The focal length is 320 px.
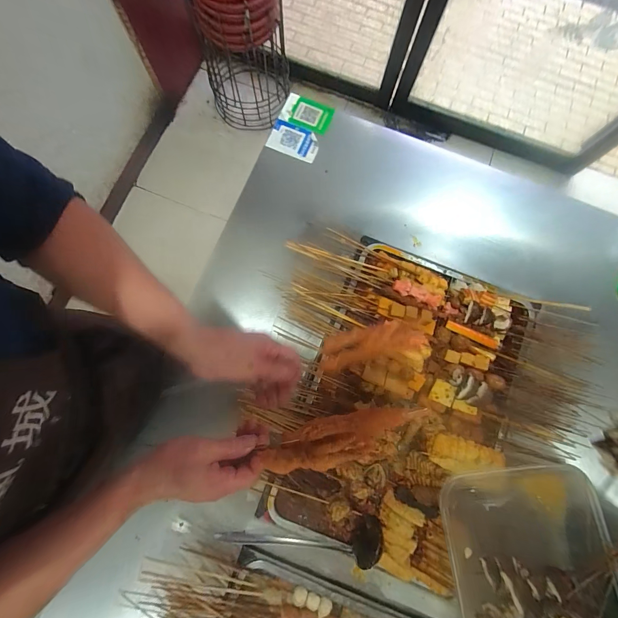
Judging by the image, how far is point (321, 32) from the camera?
206.1cm

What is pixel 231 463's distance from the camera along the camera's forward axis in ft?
1.26

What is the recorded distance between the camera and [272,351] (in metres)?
0.43

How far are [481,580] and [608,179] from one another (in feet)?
7.43

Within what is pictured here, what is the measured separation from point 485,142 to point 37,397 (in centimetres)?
222.9

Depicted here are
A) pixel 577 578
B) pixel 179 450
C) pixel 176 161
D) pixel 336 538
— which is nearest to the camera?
pixel 179 450

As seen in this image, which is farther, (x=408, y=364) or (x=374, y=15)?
(x=374, y=15)

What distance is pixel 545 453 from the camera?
0.61m

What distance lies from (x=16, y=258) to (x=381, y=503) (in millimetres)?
683

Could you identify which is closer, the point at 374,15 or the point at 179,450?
the point at 179,450

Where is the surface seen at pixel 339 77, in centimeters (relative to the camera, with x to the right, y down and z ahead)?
(18.5, -138.8, 189.3)

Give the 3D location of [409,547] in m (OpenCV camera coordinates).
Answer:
(0.183, 0.433, 0.574)

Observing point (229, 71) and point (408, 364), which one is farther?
point (229, 71)

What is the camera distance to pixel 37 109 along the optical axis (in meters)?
1.24

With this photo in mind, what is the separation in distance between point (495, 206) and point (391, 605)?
4.899ft

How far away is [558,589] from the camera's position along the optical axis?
0.46 meters

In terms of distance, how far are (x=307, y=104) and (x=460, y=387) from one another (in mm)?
773

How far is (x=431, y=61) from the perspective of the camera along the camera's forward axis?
1955mm

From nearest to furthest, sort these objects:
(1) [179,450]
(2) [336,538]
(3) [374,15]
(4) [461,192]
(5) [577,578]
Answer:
(1) [179,450], (5) [577,578], (2) [336,538], (4) [461,192], (3) [374,15]

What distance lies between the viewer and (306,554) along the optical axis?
59.9cm

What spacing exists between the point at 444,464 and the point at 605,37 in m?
1.63

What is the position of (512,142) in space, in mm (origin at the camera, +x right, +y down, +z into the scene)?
(1116, -915, 1735)

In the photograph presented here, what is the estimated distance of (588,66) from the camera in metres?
1.91
